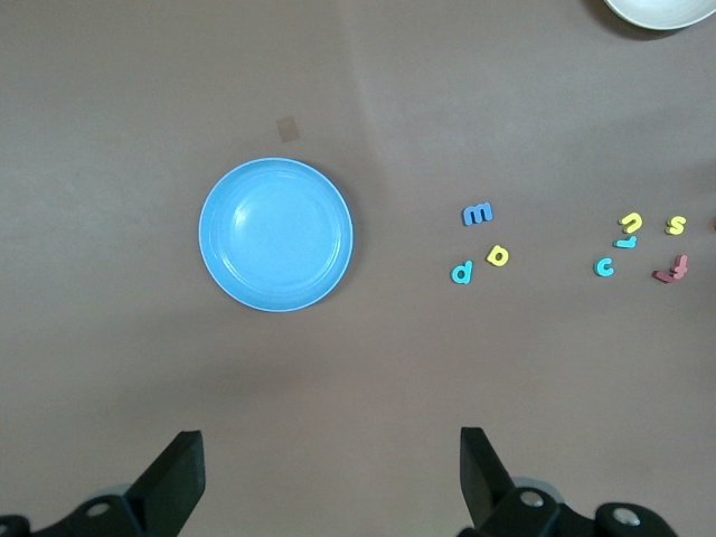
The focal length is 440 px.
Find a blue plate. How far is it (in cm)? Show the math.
Position in the image: (274, 223)
Endpoints: (275, 158), (275, 311)
Span in the image = 311 - 158 = 153 px
Physical span ~ 19.8 cm
Depth = focal length * physical span / span in the image = 440 * 19.8 / 153 = 56.9 cm
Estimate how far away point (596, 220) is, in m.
0.58
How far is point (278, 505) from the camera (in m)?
0.64
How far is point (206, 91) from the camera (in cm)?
54.8
